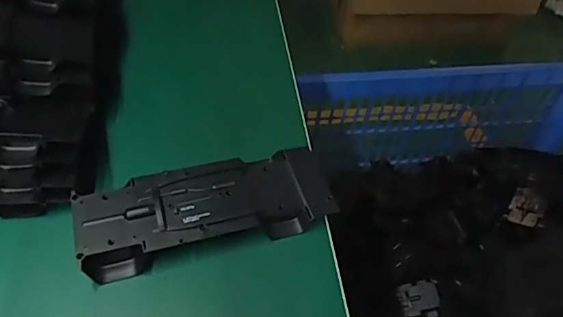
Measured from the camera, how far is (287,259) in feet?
1.182

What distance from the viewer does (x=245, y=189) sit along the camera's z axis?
0.380m

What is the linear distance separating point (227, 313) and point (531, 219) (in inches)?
33.41

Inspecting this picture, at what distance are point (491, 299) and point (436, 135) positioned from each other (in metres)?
0.420

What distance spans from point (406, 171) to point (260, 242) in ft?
2.961

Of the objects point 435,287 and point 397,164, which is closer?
point 435,287

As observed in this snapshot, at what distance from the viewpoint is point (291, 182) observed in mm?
383

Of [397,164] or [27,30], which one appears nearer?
[27,30]

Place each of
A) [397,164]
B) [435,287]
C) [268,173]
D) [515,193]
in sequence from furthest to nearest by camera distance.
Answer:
[397,164] → [515,193] → [435,287] → [268,173]

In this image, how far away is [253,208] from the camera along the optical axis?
37.0 cm

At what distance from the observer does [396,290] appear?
3.293 feet

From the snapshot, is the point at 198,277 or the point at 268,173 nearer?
the point at 198,277

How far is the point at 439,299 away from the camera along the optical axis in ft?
3.213

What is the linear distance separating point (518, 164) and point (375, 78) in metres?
0.436

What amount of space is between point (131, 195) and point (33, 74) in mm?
141

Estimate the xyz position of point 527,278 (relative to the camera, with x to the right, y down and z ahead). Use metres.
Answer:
(0.436, 0.213, 0.852)

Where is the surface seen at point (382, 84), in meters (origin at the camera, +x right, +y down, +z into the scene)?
(0.216, -0.158, 1.021)

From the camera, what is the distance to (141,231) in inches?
13.57

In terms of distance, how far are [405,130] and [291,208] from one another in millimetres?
828

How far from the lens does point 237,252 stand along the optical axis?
35.3cm

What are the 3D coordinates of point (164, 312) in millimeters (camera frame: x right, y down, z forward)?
(-81, 106, 330)

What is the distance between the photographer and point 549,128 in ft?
4.032

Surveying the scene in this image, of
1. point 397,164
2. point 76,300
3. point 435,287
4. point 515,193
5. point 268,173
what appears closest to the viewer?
point 76,300
